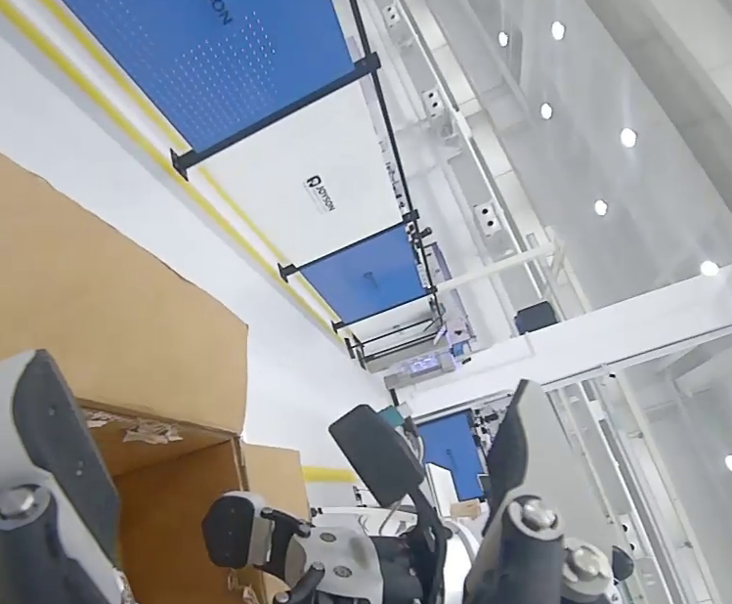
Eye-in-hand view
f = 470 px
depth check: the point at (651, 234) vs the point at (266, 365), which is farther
The point at (651, 234).
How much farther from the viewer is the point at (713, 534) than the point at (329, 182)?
3.34 m.
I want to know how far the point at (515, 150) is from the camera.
7.86 m.
